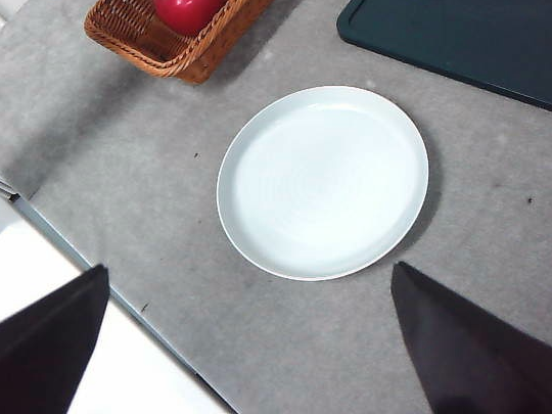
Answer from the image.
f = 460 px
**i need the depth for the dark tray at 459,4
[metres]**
0.441 metres

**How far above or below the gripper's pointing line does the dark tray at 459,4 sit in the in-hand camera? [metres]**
up by 0.057 metres

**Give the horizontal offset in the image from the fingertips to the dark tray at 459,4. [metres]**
right by 0.199 metres

